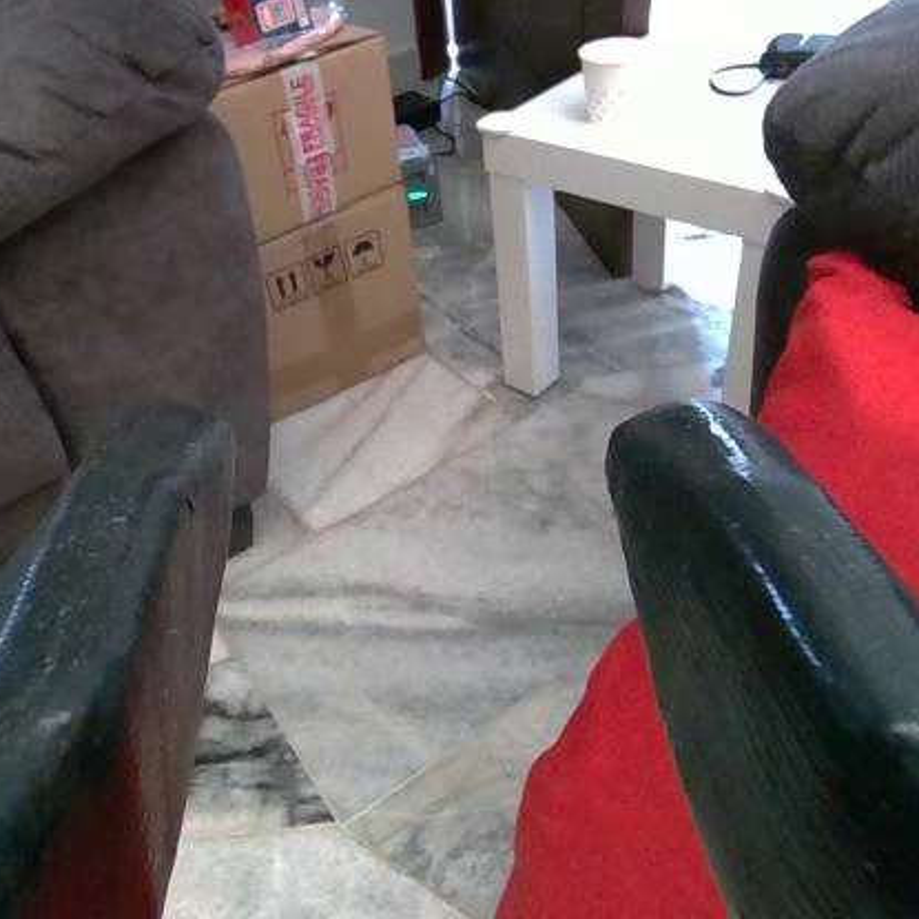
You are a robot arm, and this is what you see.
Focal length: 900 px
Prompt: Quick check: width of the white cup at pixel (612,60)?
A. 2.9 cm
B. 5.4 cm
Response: B.

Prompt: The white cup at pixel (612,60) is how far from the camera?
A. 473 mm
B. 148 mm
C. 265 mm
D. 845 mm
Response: D.

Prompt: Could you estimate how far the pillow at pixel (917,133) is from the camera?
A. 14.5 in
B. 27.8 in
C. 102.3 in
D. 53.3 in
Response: A.

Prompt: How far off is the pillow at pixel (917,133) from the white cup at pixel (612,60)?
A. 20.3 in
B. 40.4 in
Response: A.

